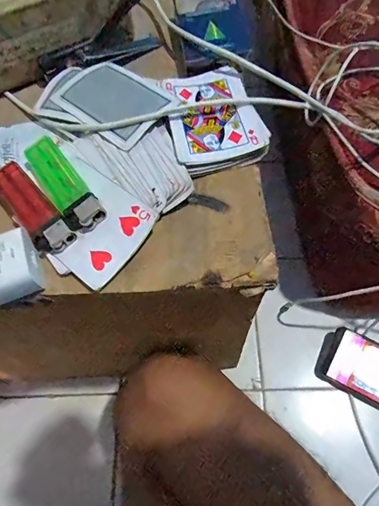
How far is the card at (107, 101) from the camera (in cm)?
27.9
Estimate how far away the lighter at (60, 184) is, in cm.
24.3
